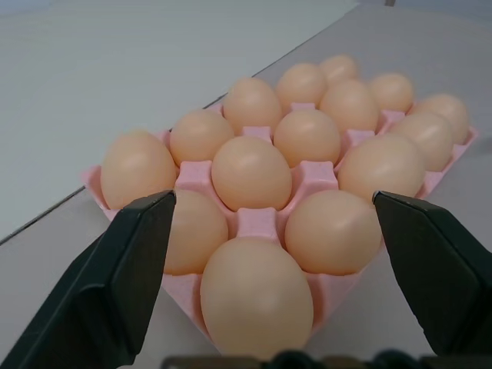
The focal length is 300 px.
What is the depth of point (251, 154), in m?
0.148
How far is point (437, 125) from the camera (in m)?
0.169
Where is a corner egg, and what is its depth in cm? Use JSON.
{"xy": [257, 295], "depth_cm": 9.9}
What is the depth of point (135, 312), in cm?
6.8
